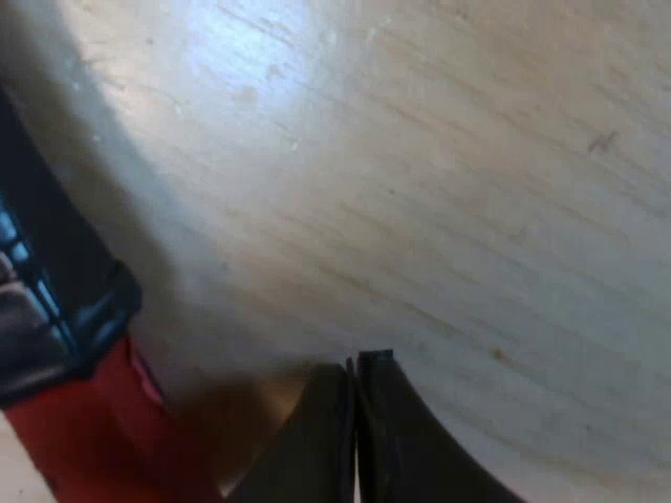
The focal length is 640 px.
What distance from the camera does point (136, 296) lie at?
0.11 m

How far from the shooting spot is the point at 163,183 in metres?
0.11

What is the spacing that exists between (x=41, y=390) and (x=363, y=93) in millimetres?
68

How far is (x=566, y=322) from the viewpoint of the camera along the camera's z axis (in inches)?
4.74

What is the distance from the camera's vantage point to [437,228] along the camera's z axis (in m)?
0.11

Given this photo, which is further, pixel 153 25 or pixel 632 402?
pixel 632 402

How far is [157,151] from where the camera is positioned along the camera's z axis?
10.9 cm

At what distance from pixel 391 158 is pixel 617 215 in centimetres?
4.1

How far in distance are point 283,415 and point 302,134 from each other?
5.7 cm

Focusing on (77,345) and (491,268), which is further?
(491,268)

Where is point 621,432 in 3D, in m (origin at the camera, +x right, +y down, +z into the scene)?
(0.056, 0.034, 0.130)

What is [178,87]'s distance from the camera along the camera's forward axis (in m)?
0.10

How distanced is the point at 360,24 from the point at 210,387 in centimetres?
7.3

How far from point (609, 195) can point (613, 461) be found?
0.06 metres

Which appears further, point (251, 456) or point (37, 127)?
point (251, 456)

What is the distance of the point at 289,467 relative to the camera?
7.7cm

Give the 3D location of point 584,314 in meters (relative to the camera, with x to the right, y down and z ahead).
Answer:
(0.044, 0.010, 0.120)

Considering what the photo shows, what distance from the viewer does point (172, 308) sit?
12.0 cm

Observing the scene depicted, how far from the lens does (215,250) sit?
116mm

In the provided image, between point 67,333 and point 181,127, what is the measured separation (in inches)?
1.49

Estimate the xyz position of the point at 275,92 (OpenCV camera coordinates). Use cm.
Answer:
(-1.1, -2.8, 10.5)
